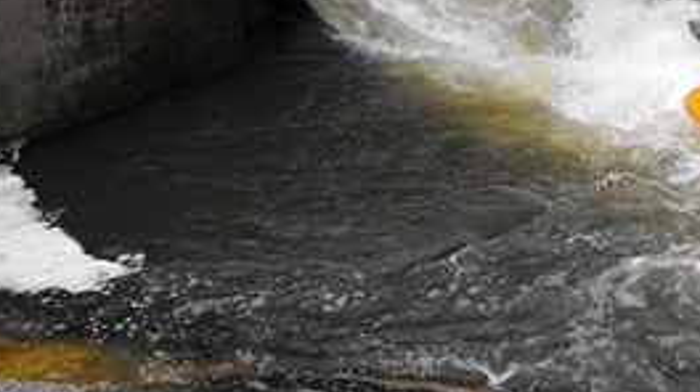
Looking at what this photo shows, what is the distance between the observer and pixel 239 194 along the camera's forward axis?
9.67 m

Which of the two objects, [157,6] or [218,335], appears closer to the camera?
[218,335]

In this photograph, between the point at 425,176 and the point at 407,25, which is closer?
the point at 425,176

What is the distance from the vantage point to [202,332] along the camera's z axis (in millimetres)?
8293

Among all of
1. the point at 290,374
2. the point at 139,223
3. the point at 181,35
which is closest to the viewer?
the point at 290,374

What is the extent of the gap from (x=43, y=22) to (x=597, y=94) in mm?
3529

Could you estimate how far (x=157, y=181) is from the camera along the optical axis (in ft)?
32.6

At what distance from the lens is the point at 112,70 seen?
35.6 feet

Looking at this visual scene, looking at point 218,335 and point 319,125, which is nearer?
point 218,335

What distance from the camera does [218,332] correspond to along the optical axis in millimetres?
8275

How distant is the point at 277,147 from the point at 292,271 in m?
1.63

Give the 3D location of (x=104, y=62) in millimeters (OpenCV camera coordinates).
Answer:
(-1576, -870, 10803)

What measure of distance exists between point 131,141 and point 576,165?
113 inches

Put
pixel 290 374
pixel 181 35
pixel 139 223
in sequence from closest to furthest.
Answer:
pixel 290 374 < pixel 139 223 < pixel 181 35

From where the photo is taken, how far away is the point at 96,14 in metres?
10.7

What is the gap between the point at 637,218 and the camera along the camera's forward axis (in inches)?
351

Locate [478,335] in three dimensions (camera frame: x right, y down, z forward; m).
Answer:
(0.63, 0.68, 8.01)

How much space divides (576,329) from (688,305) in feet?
1.93

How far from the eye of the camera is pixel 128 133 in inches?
419

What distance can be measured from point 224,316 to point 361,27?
3.97 meters

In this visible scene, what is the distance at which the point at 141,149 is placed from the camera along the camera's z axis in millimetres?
10384

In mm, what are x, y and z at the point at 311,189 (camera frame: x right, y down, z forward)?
(-222, -40, 9662)

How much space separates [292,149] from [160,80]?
55.5 inches
